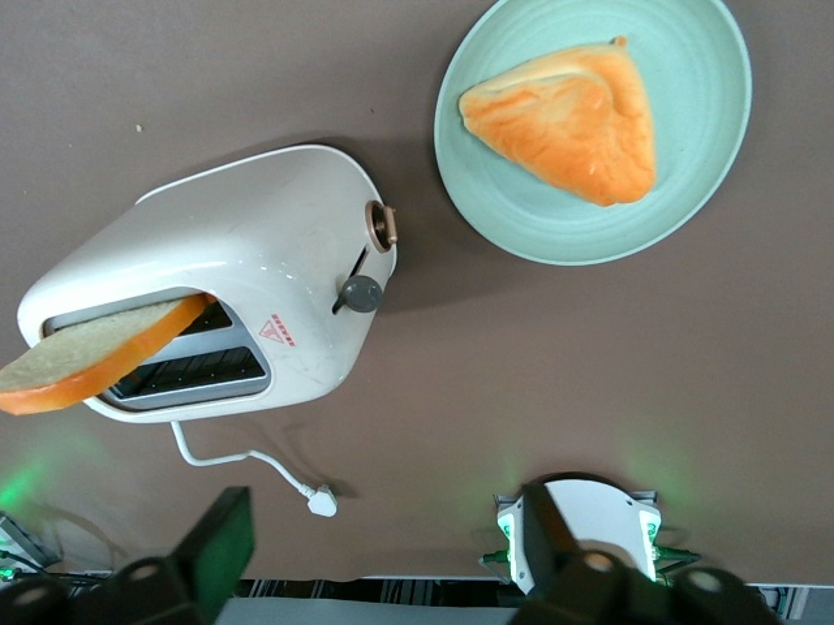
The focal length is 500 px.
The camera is 376 millimetres above the work surface.
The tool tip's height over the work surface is 285 millimetres.
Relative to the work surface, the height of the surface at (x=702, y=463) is 0 millimetres.
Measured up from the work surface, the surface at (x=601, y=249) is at 21 millimetres.
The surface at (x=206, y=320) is 146 millimetres above the work surface.
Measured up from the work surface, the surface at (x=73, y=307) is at 163 millimetres.
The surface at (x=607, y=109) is 43 millimetres above the work surface.
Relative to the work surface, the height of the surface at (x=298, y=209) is 112 millimetres.
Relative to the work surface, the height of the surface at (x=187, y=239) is 145 millimetres.
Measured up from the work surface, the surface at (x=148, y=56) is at 0 millimetres.
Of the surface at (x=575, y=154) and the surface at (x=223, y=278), the surface at (x=575, y=154) is lower.
